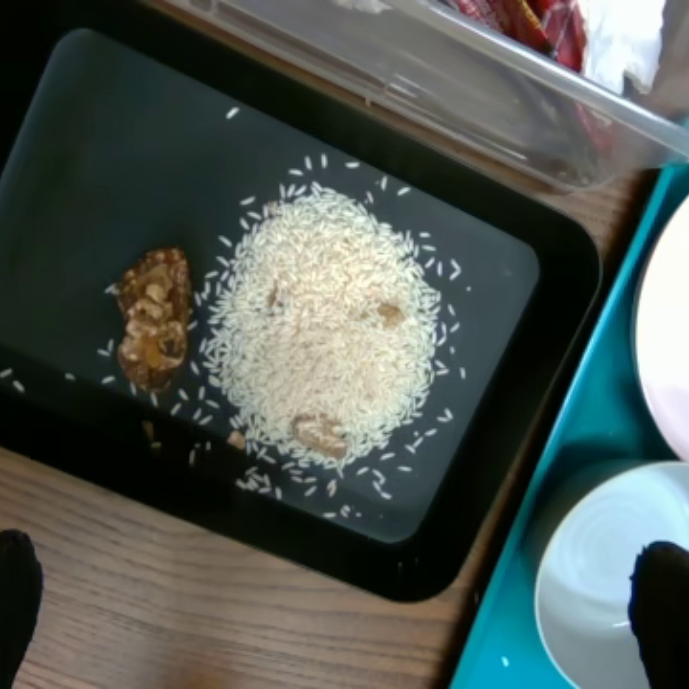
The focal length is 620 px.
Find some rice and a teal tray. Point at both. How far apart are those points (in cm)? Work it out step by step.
Rice: at (326, 266), depth ~ 28.8 cm
Teal tray: at (601, 429), depth ~ 31.7 cm
Offset in the image plane ~ 16.1 cm
Depth offset = 31.7 - 28.8 = 2.9 cm
Total distance = sqrt(offset in the image plane**2 + depth offset**2) = sqrt(16.1**2 + 2.9**2) = 16.4 cm
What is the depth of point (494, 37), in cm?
18.9
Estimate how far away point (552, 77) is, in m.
0.195
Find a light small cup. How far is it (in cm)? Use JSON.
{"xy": [628, 506], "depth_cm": 31.6}
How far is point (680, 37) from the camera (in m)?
0.278
